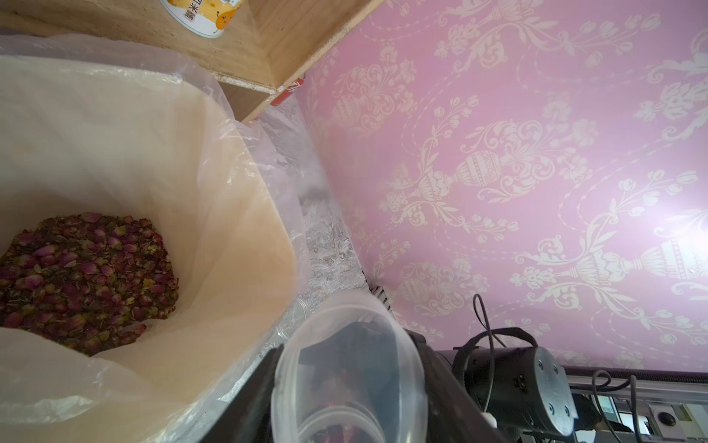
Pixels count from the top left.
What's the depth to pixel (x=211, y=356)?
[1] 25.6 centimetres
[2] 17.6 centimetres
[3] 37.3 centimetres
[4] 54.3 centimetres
2
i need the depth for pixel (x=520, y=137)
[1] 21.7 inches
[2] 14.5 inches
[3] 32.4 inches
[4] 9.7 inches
1
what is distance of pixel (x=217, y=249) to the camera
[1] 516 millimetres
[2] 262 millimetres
2
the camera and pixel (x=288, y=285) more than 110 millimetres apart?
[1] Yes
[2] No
1
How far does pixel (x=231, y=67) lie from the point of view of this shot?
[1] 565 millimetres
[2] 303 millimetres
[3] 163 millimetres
2
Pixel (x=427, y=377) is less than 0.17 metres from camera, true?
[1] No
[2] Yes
2
